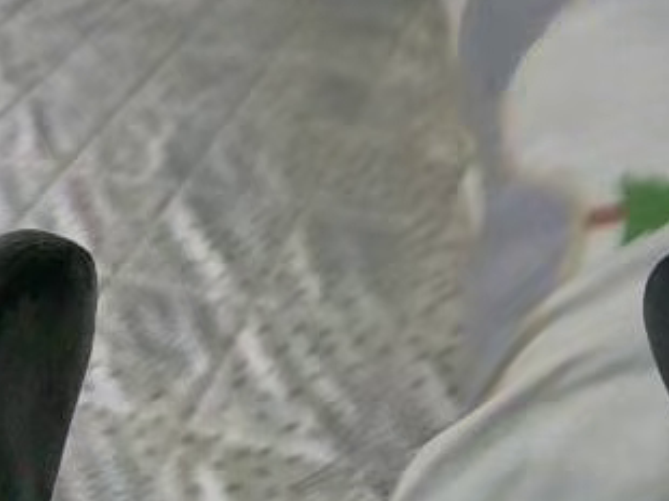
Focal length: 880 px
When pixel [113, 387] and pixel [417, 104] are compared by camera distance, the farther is pixel [417, 104].
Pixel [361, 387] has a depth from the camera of 50.1 centimetres.
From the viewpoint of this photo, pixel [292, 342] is 52.7 centimetres away.
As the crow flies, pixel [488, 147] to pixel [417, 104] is 18.6 centimetres.
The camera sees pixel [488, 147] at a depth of 52.6 centimetres.
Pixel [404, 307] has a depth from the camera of 54.4 centimetres.
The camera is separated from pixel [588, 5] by 51.3 centimetres.
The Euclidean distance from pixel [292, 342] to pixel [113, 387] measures 10.7 centimetres.
